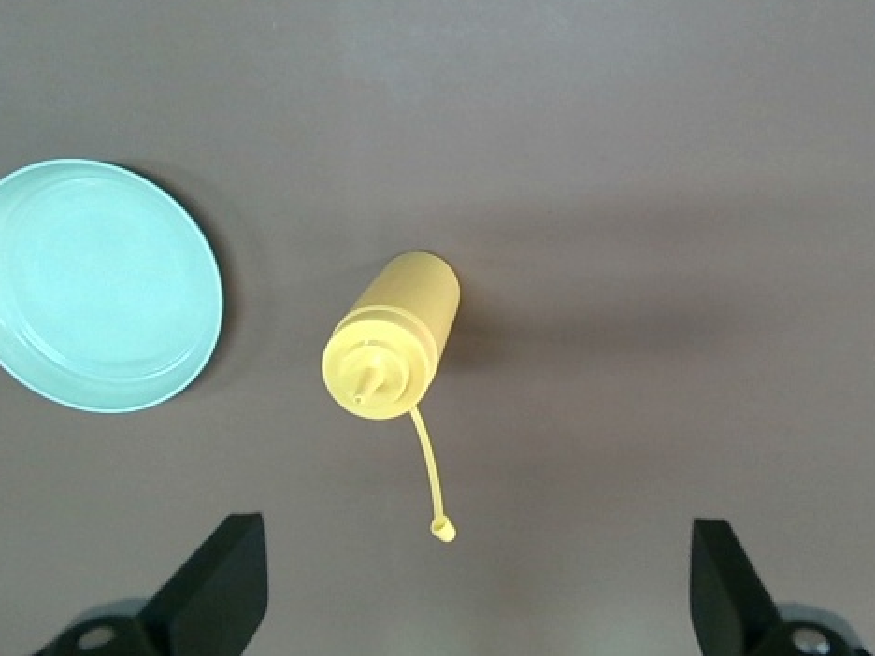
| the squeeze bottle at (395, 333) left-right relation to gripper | Left |
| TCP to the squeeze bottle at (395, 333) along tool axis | 9.6 inches |
